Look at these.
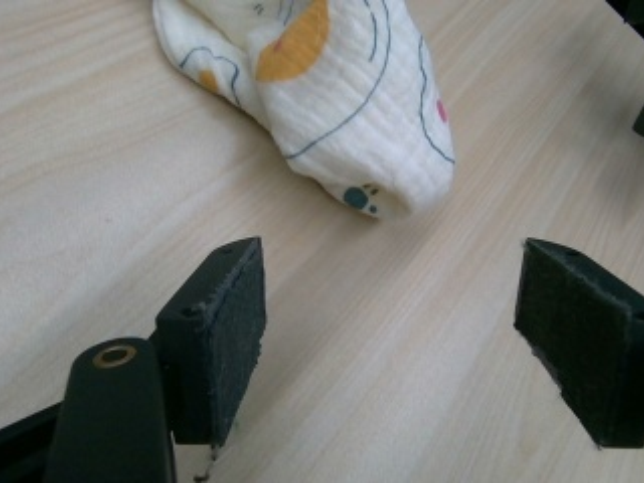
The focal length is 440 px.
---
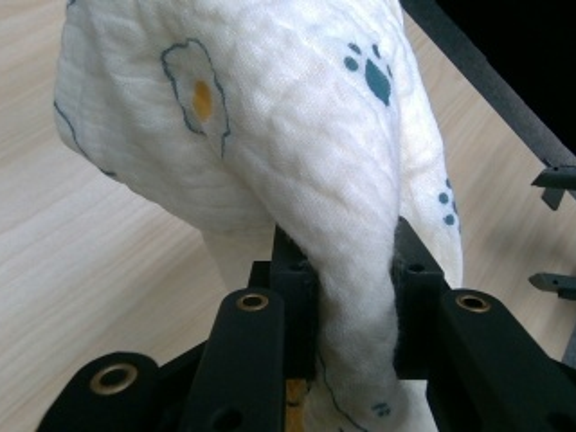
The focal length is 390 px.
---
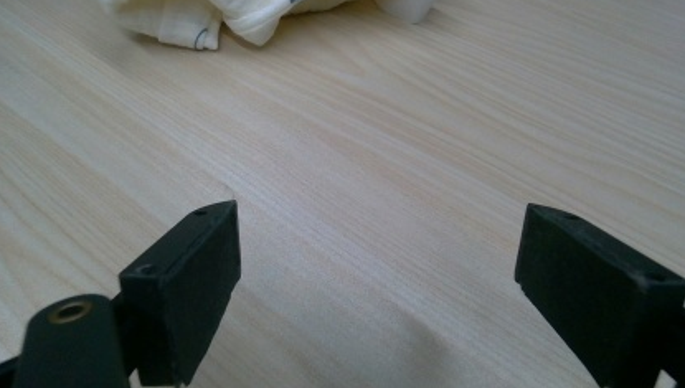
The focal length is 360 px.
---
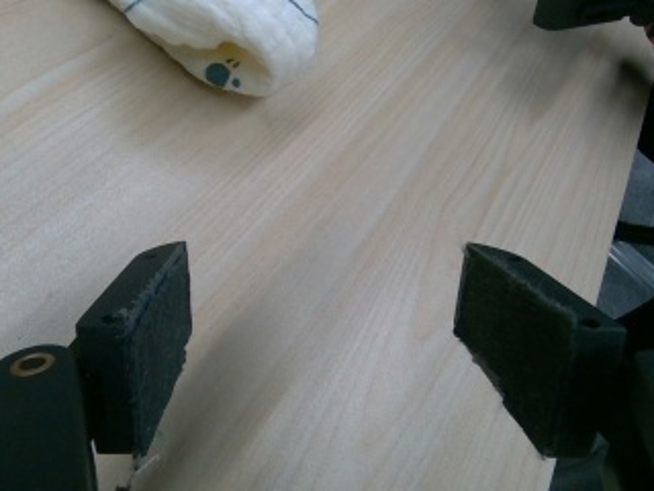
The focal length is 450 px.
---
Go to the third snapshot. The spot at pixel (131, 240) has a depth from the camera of 5.1 in.
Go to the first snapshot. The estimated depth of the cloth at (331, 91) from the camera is 5.4 in.
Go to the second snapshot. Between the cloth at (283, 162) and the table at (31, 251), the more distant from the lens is the table.
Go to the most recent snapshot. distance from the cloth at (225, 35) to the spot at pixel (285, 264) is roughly 3.0 in
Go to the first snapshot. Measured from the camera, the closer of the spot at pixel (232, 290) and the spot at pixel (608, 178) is the spot at pixel (232, 290).
